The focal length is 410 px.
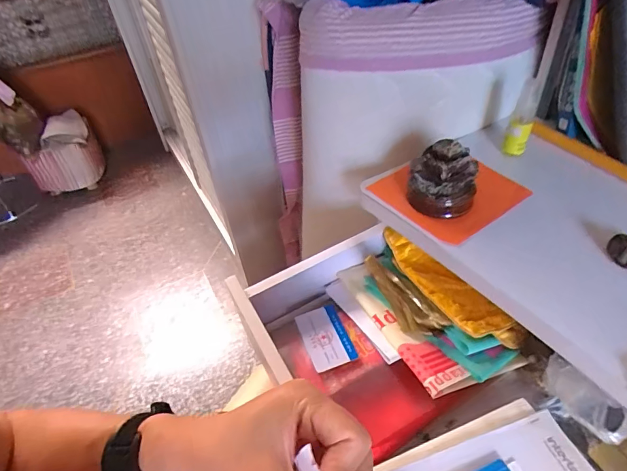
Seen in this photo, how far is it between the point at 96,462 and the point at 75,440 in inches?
1.00

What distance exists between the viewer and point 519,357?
1.590 feet

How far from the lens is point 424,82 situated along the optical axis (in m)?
0.569

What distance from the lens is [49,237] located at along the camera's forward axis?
1712mm

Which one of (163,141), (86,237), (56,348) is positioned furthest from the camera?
(163,141)

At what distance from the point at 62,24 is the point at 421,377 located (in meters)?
1.972

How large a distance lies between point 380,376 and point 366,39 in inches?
16.92

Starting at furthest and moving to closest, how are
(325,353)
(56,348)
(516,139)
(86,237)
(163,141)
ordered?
(163,141), (86,237), (56,348), (516,139), (325,353)

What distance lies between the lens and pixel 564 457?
379mm

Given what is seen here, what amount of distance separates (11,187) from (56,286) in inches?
29.66

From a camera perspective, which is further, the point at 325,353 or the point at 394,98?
the point at 394,98

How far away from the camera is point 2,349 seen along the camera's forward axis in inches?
53.47

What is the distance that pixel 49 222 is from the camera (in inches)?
72.14

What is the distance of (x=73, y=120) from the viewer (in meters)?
1.735

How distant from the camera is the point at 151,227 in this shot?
1.715 metres

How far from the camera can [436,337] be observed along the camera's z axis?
0.491m

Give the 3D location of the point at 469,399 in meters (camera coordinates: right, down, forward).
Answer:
(0.181, 0.190, 0.480)

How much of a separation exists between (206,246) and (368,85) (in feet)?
3.825

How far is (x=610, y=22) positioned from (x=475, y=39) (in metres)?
0.149

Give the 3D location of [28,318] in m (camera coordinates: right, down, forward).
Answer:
(-0.977, 0.285, 1.420)

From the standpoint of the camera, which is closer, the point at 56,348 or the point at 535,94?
the point at 535,94

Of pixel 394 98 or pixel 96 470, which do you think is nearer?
pixel 96 470

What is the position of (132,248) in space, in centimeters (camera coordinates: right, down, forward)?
(-71.8, 5.0, 164.9)
